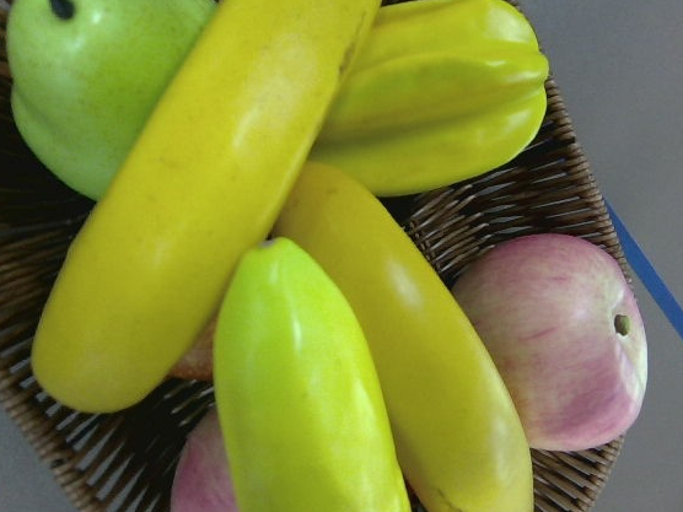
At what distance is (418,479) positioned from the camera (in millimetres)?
164

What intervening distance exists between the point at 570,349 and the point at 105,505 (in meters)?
0.17

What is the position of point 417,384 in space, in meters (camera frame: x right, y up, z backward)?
(0.020, -0.034, -0.149)

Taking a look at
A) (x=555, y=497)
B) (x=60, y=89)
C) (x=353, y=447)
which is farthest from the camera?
(x=555, y=497)

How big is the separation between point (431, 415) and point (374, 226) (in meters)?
0.05

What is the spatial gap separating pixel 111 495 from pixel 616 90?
0.29 m

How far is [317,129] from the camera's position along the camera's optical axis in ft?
0.48

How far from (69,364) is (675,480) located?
32.9 centimetres

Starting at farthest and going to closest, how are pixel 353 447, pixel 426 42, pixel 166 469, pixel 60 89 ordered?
pixel 166 469
pixel 426 42
pixel 60 89
pixel 353 447

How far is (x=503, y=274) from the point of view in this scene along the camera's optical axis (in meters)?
0.20

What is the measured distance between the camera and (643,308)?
300 millimetres

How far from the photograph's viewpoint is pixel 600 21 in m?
0.28

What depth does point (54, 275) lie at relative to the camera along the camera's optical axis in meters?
0.21

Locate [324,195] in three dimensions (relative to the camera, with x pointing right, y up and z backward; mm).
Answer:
(-4, 16, -154)

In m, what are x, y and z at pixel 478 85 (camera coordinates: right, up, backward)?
(0.044, 0.054, -0.178)

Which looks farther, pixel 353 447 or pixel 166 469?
pixel 166 469

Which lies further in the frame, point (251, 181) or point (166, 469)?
point (166, 469)

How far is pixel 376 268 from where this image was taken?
0.15 meters

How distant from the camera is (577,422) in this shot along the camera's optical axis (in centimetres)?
19.2

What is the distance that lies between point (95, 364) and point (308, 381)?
57mm

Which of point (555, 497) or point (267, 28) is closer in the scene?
point (267, 28)

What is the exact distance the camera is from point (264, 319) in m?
0.12

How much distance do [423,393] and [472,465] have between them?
2.8cm
